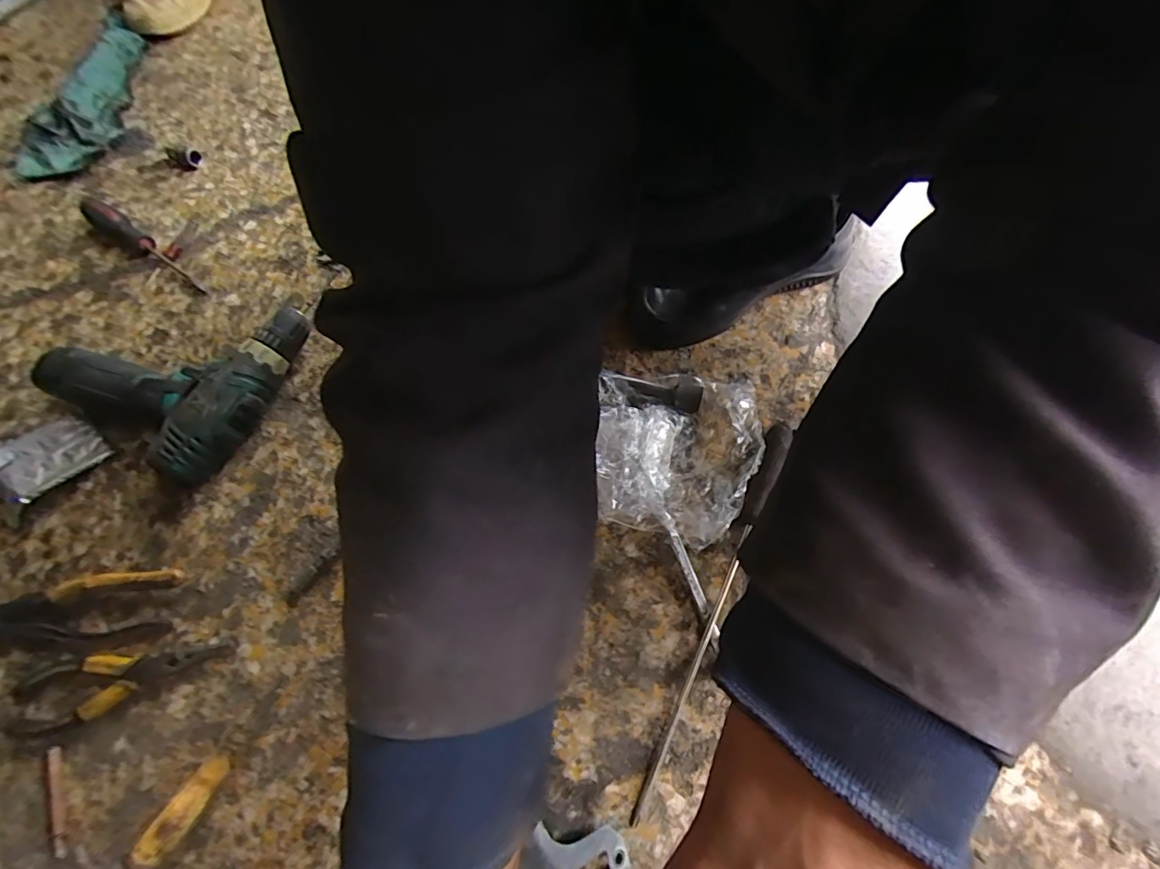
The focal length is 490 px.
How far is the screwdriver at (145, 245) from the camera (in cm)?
56.3
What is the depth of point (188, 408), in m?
0.46
